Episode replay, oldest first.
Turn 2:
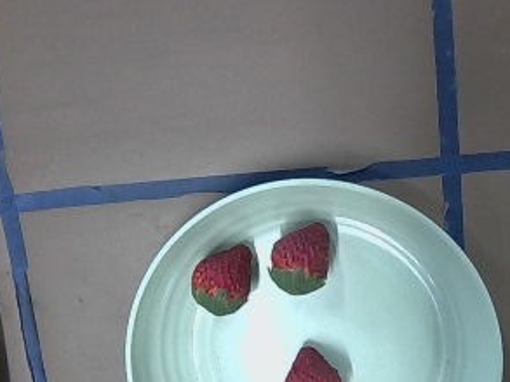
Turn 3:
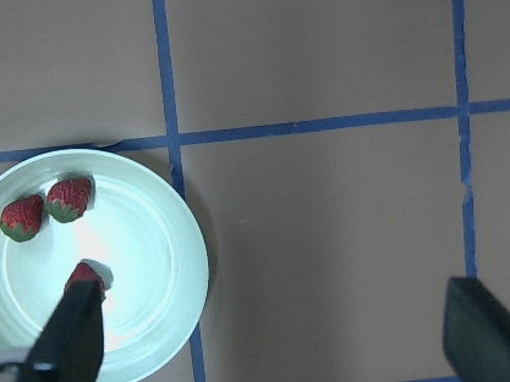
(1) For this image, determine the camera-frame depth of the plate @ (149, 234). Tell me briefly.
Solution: I'd say 46.8 cm.
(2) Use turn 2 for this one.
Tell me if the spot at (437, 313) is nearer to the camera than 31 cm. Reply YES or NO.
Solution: NO.
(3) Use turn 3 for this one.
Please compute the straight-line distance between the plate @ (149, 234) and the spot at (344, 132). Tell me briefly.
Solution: About 18.0 cm.
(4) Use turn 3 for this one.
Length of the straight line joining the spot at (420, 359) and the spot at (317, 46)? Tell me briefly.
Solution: I'd say 28.3 cm.
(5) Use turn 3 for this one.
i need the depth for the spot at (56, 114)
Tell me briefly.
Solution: I'd estimate 45.3 cm.
